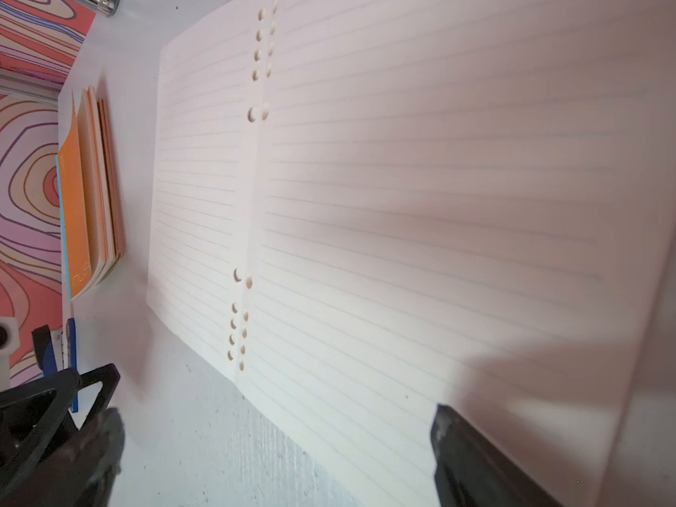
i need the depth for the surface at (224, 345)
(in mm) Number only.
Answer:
199
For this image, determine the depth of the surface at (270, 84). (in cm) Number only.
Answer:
16.4
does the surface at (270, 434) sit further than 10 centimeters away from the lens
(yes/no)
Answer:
Yes.
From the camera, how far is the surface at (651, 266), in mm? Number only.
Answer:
88
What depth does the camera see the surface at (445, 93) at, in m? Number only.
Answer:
0.111
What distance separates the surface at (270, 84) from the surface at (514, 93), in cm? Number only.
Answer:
11.4
